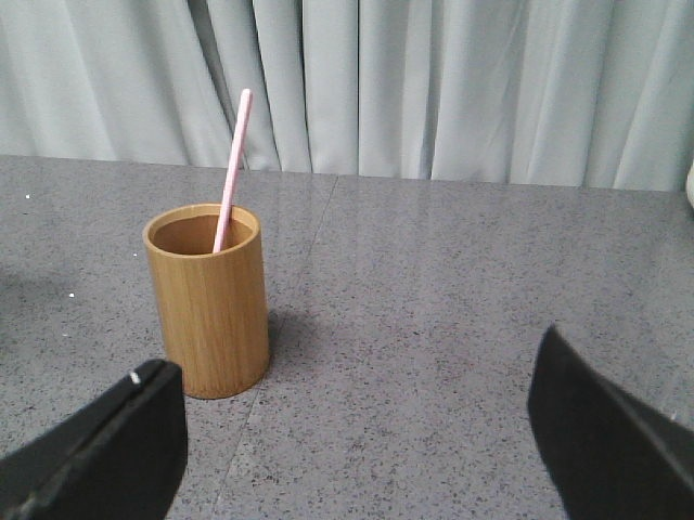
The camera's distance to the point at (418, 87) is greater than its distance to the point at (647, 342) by eleven inches.
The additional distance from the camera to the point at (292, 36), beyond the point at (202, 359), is thirteen inches.
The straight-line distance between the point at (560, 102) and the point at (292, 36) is fourteen inches.
